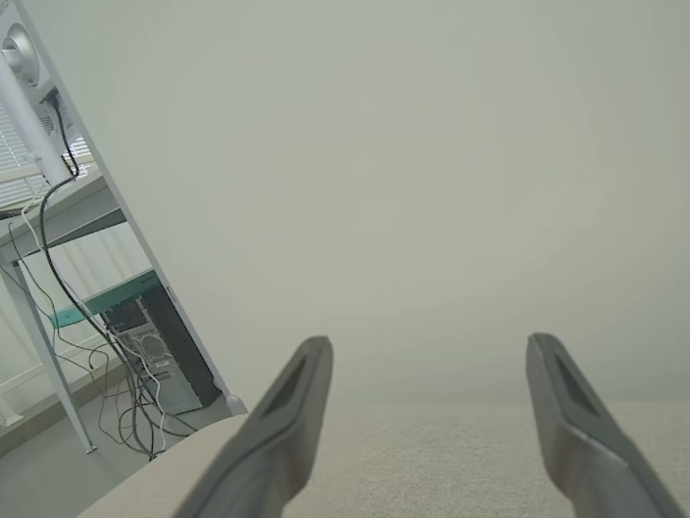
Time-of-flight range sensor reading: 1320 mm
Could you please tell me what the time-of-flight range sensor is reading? The time-of-flight range sensor is reading 1320 mm.
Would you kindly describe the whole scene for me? A large, plain pale panel fills most of the view, with a light beige textured surface in front of it and two gripper fingers reaching in from the bottom. On the left, past the panel's edge, there is a desk with equipment, a computer tower and a tangle of cables near the floor.
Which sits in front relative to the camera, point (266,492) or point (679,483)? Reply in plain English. Between point (266,492) and point (679,483), the one more in the foreground is point (266,492).
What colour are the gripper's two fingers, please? The gripper's fingers are grey.
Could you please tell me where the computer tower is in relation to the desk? Under the desk
